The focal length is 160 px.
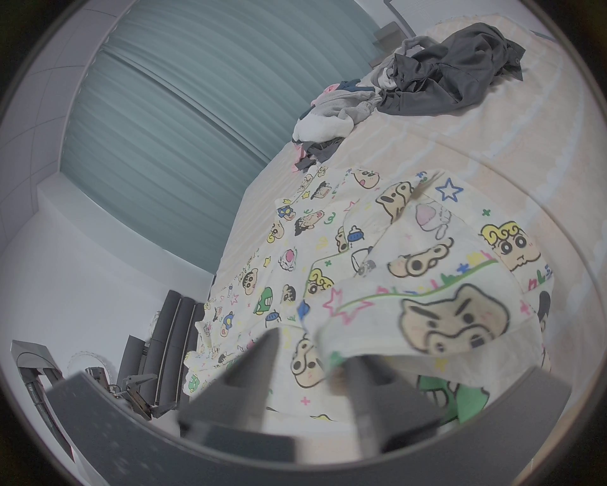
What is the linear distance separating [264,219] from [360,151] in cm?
32.3

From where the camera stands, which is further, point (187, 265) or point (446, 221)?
point (187, 265)

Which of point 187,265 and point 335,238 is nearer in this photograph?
point 335,238

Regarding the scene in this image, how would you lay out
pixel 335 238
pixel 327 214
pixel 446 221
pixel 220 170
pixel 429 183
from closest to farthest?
pixel 446 221, pixel 429 183, pixel 335 238, pixel 327 214, pixel 220 170

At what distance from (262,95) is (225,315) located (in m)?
1.53

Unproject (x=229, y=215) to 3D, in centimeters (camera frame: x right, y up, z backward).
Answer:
(-79.1, 29.5, -165.3)

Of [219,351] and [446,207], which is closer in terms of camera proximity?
[446,207]

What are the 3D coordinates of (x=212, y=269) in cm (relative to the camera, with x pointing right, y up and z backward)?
(-123.2, -36.5, -204.3)

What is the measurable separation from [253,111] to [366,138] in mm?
1286

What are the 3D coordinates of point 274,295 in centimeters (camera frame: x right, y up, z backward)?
(-4.2, -7.9, -23.5)

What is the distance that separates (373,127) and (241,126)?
1.29m

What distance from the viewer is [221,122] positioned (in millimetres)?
1083

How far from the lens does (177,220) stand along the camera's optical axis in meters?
1.52

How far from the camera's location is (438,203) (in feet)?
0.41

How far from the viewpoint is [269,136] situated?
1.24m

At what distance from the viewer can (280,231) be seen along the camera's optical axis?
12.56 inches

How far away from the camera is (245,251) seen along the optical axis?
1.511ft

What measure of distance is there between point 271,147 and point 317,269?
144.9 cm

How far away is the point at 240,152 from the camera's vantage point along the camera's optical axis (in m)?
1.29

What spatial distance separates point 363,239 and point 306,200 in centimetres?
17.9

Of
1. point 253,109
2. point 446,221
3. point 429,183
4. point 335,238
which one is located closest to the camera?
point 446,221

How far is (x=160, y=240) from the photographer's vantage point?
1.57m

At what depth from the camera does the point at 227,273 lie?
50.3 centimetres
